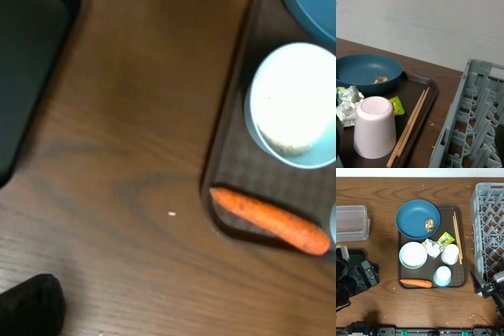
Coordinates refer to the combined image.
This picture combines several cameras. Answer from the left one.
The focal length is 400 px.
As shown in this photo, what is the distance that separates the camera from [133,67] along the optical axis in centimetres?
38.0

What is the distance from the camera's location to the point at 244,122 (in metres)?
0.396

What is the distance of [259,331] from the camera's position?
39.8 centimetres

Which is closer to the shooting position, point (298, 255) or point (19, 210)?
point (19, 210)

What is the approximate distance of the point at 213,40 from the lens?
15.52 inches

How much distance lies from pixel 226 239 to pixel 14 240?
0.594 ft

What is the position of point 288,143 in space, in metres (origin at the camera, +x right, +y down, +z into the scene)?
(0.121, -0.025, 0.393)

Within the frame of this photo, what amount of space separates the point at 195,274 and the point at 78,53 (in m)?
0.225

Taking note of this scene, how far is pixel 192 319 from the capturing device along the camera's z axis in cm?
38.5

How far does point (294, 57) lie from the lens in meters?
0.369

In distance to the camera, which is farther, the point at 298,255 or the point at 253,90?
the point at 298,255

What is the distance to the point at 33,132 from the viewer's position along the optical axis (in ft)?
1.191

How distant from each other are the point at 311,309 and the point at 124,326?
191mm

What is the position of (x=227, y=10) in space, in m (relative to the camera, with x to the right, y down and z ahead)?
(0.060, -0.159, 0.398)

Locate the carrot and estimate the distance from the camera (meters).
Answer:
[269, 221], 0.376 meters

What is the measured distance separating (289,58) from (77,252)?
0.259 metres

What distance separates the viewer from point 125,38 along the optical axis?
1.243 ft
